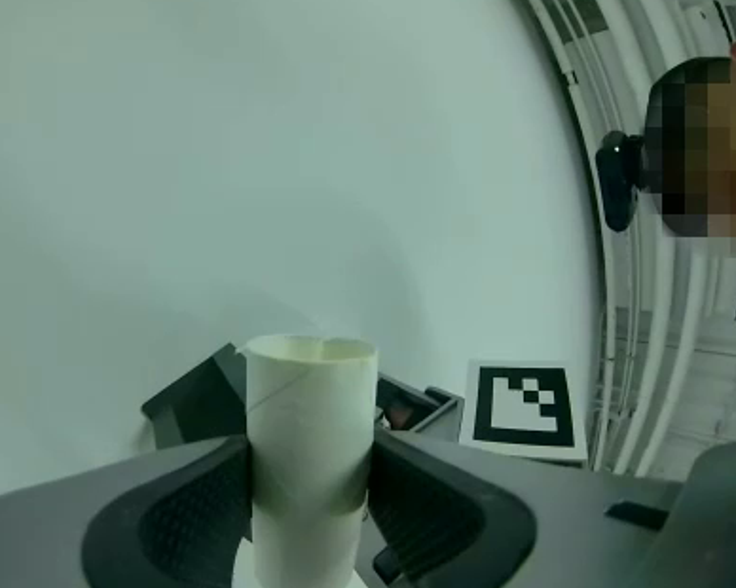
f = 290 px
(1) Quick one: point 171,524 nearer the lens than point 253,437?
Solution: yep
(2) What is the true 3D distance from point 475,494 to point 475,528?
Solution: 7 millimeters
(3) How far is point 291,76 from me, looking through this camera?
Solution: 252 millimeters
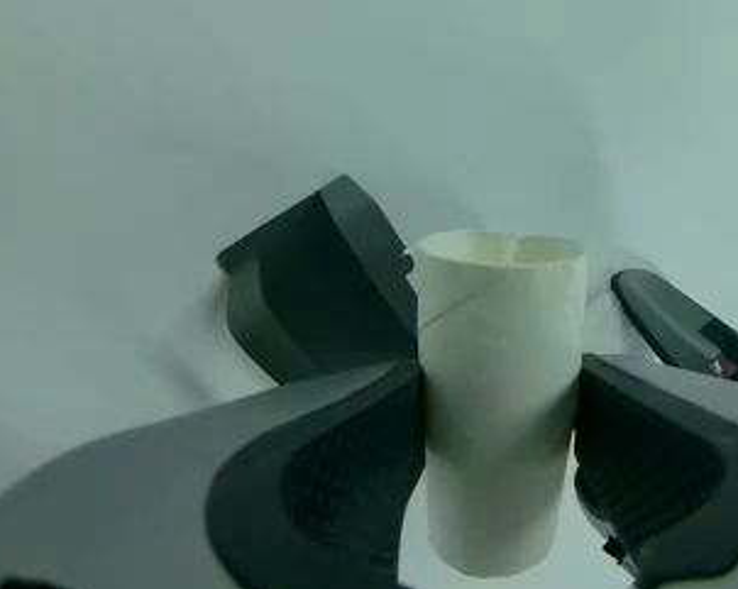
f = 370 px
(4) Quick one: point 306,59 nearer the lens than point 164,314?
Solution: yep
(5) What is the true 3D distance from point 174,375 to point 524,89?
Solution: 328 millimeters
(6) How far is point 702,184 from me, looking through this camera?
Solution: 332 millimeters
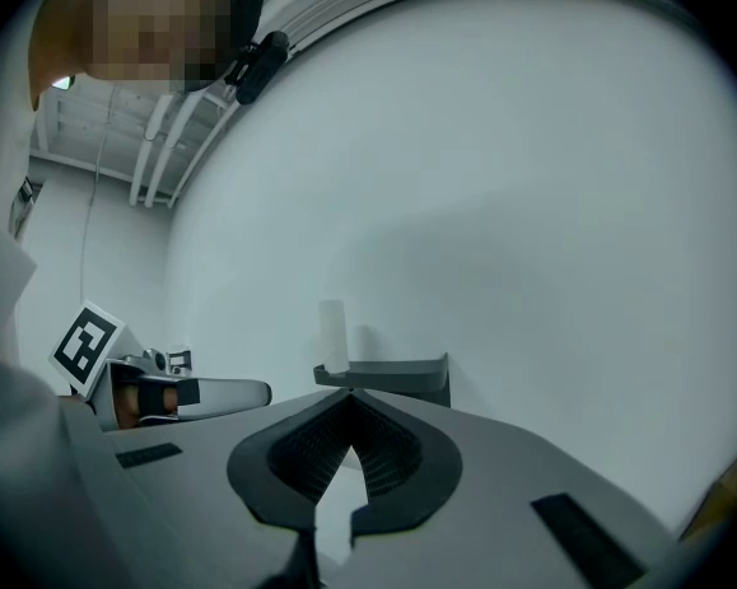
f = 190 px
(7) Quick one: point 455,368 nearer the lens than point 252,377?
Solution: yep
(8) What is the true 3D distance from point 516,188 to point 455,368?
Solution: 271 millimeters
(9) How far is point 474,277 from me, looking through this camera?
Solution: 244 millimeters
